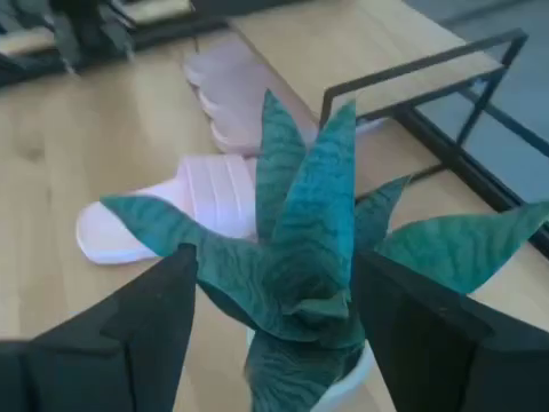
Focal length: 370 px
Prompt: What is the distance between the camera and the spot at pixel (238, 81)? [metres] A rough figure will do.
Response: Approx. 0.57 metres

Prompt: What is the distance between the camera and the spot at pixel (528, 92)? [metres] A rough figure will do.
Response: Approx. 1.99 metres

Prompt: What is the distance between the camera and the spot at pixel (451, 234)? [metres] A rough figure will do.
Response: Approx. 0.18 metres

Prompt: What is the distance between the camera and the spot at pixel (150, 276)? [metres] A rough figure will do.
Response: Approx. 0.08 metres

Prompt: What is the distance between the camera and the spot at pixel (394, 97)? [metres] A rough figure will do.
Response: Approx. 0.34 metres

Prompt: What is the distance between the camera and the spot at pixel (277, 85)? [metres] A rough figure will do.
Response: Approx. 0.56 metres

